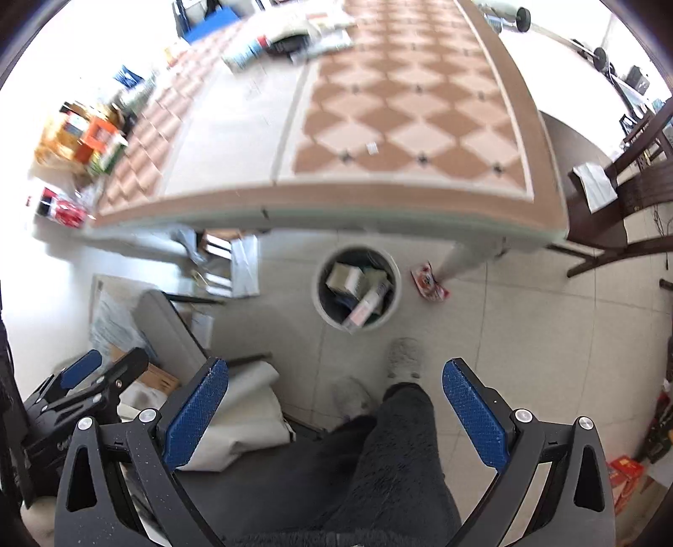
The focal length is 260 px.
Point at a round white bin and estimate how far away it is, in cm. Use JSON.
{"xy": [323, 300], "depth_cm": 79.4}
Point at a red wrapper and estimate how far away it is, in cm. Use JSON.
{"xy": [430, 281], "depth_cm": 91.3}
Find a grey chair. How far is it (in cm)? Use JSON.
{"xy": [168, 333], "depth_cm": 67.6}
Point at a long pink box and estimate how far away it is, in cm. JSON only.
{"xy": [365, 306], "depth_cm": 71.1}
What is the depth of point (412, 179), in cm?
23.3
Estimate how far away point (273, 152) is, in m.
0.283
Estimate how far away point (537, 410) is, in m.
0.708
